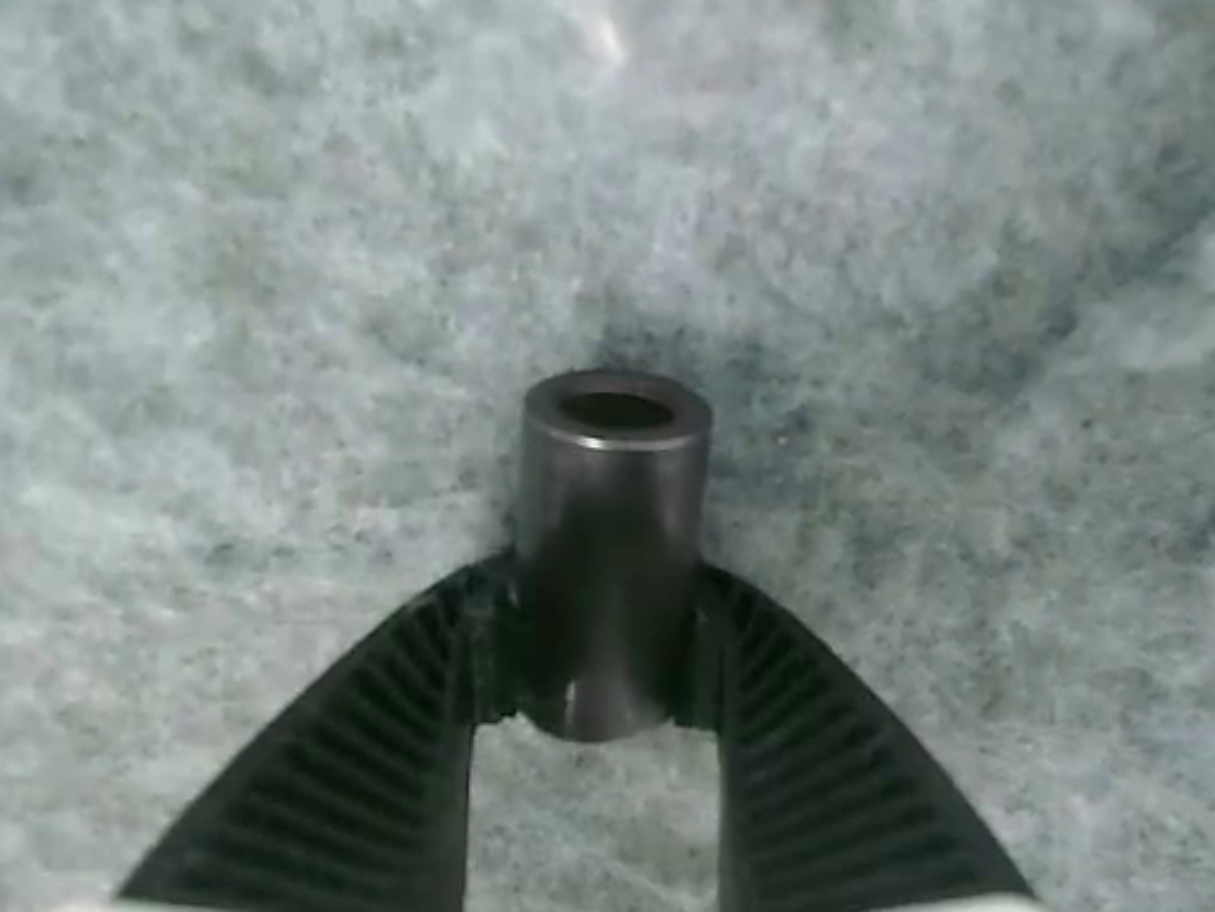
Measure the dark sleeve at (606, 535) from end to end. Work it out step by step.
Actual size: about 3.9 cm
Endpoints: (588, 742), (621, 370)
Size in the image = sqrt((621 - 588)^2 + (742 - 370)^2) = 373 px
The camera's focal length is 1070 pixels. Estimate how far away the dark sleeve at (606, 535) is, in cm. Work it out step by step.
Depth = focal length * actual size / size in the image = 1070 * 3.9 / 373 = 11.2 cm
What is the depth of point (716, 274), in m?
0.115
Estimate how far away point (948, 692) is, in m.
0.129
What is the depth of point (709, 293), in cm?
11.6
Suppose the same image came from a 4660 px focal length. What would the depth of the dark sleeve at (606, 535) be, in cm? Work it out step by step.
Depth = focal length * actual size / size in the image = 4660 * 3.9 / 373 = 48.7 cm
